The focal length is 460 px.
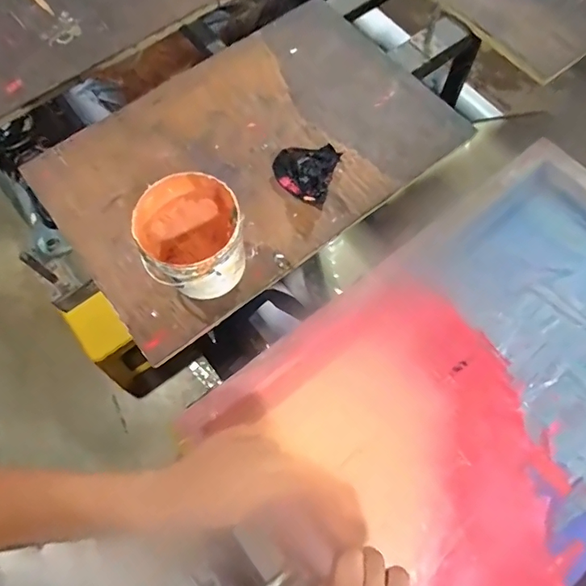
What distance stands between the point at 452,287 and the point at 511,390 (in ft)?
0.489

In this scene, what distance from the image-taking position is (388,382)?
580 millimetres

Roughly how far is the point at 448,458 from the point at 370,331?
0.580 ft

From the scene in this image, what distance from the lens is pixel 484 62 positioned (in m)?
2.009

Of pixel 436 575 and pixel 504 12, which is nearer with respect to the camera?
pixel 436 575

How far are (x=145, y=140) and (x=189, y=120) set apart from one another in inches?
3.02

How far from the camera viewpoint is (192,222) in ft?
2.063

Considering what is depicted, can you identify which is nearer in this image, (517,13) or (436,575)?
(436,575)

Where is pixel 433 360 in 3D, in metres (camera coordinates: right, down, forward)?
(0.181, 0.087, 0.590)

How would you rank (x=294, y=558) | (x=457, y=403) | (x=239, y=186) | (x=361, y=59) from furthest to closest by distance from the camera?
(x=361, y=59) > (x=239, y=186) > (x=457, y=403) > (x=294, y=558)

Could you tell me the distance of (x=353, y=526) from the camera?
501 millimetres

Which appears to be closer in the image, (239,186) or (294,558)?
(294,558)

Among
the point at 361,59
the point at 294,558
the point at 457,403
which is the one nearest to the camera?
the point at 294,558

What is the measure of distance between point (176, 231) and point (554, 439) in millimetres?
544

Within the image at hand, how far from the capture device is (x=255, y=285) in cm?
63.6

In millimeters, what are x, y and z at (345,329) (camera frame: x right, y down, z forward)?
(69, 48, 597)

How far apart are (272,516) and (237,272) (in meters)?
0.297

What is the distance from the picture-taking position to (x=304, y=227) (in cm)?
66.3

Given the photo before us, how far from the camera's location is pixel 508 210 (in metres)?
0.655

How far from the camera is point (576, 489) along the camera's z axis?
1.737 feet

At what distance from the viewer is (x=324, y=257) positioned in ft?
3.958

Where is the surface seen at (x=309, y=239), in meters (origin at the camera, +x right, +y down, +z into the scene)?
(0.024, -0.077, 0.661)

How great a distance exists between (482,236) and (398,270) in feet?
0.441
